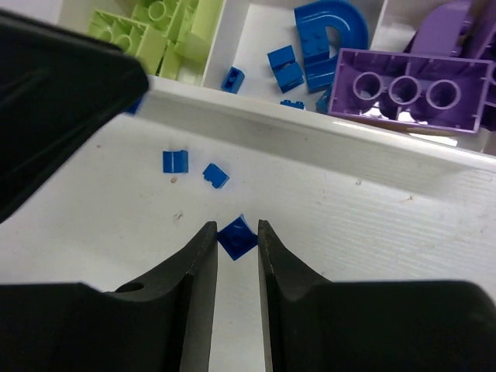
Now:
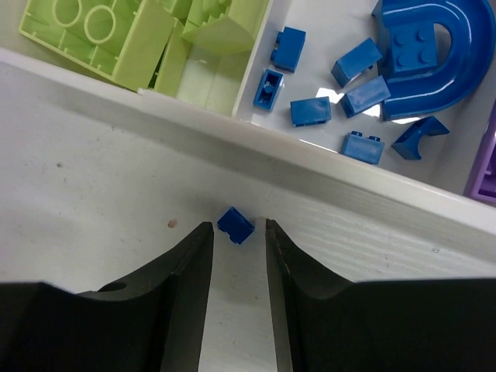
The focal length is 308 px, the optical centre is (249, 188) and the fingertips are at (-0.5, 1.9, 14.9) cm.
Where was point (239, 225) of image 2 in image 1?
[218, 174]
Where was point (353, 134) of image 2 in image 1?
[285, 101]
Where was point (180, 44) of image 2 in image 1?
[174, 57]
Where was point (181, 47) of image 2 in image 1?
[174, 58]
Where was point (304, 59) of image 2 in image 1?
[255, 59]
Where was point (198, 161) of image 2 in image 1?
[188, 133]
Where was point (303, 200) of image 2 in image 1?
[263, 155]
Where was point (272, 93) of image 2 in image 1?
[234, 82]
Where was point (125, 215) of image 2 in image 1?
[142, 177]
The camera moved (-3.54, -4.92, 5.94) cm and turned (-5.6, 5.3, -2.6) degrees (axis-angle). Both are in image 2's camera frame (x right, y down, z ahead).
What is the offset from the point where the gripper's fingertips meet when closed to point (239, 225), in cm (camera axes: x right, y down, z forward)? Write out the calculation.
Match in image 1: (218, 174)
Lens distortion: small
Corrected for the turn = (218, 174) rotated by (5.6, -5.3, 2.6) degrees = (190, 141)
Disparity in y = 141 - 225 = -84 px
Pixels from centre = 141 - 188 = -47 px
Depth = (focal length * move down - pixels from centre * move ahead) / disparity = (308 * (-4.92) - (-47) * 5.94) / (-84) = (-1515.36 - (-279.18)) / (-84) = -1236.18 / (-84) = 14.7 cm
Right of the camera = (x - centre x) * depth / focal length = (239 - 249) * 14.7 / 308 = -0.5 cm
Down from the camera = (y - centre y) * depth / focal length = (225 - 188) * 14.7 / 308 = 1.8 cm
Offset = (right, down, depth) - fingertips = (-0.5, 1.8, 14.7) - (-0.5, 1.9, 14.9) = (0.0, -0.1, -0.2) cm
Would closing now pinch that exact spot? yes
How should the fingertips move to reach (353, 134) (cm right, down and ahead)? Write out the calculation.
Match in image 1: (285, 101)
Lens distortion: small
Corrected for the turn = (285, 101) rotated by (5.6, -5.3, 2.6) degrees = (262, 69)
Disparity in x = 262 - 353 = -91 px
Pixels from centre = 262 - 249 = 13 px
Depth = (focal length * move right - pixels from centre * move ahead) / disparity = (308 * (-3.54) - 13 * 5.94) / (-91) = (-1090.32 - 77.22) / (-91) = -1167.54 / (-91) = 12.8 cm
Right of the camera = (x - centre x) * depth / focal length = (353 - 249) * 12.8 / 308 = 4.3 cm
Down from the camera = (y - centre y) * depth / focal length = (134 - 188) * 12.8 / 308 = -2.2 cm
Offset = (right, down, depth) - fingertips = (4.3, -2.2, 12.8) - (-0.5, 1.9, 14.9) = (4.8, -4.1, -2.1) cm
Would closing now pinch that exact spot? no
